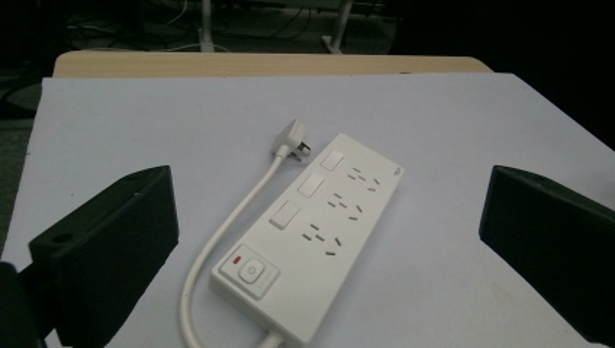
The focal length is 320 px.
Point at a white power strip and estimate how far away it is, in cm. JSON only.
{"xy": [279, 274], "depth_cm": 23.6}
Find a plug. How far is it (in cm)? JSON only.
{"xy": [289, 145], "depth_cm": 32.9}
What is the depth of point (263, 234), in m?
0.26
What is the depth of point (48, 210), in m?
0.25
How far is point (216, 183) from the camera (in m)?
0.31
